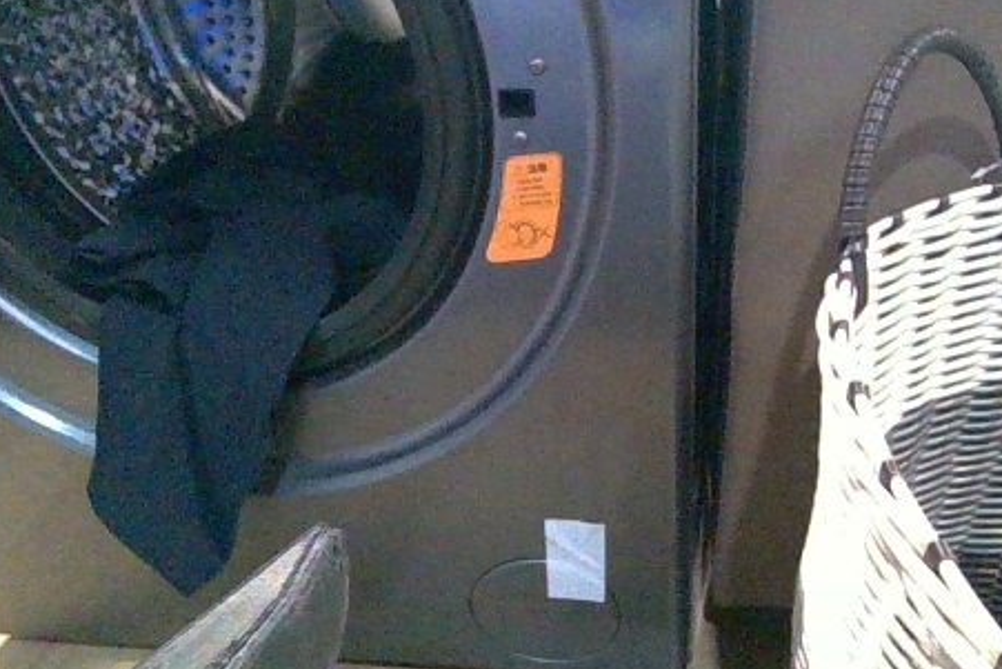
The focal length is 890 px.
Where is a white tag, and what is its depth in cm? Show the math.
Position in the image: (574, 541)
Edges: (547, 561), (605, 561)
Size in the image = 605 − 547 = 58 px
Real size ≈ 3.6 cm
Depth = focal length × real size / size in the image = 890 × 3.6 / 58 = 55.2 cm
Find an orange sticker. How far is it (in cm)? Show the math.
Position in the image: (523, 238)
Edges: (501, 204), (558, 213)
Size in the image = √((558 − 501)² + (213 − 204)²) = 58 px
Real size ≈ 2.8 cm
Depth = focal length × real size / size in the image = 890 × 2.8 / 58 = 43.0 cm
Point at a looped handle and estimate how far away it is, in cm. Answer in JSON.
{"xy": [934, 41], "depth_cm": 34.6}
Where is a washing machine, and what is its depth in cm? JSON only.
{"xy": [485, 334], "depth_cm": 47.3}
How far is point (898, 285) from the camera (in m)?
0.421
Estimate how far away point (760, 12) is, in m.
0.366
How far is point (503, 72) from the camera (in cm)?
38.9
